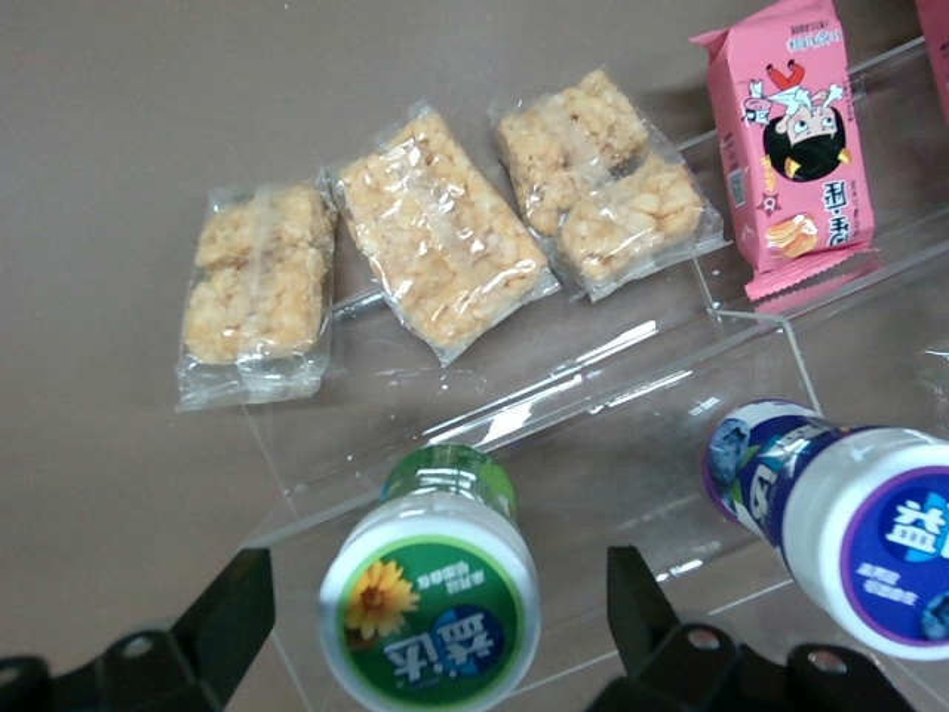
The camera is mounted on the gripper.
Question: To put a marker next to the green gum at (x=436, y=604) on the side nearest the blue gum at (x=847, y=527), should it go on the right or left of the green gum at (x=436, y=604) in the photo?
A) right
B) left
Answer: A

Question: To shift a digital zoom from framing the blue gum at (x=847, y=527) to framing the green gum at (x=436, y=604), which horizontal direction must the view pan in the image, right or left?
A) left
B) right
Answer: A

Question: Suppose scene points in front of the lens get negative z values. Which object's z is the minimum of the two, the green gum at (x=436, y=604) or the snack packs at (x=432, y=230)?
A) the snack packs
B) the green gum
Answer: A

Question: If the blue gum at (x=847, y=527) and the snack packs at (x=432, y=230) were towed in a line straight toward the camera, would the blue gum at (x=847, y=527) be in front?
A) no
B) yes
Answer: B

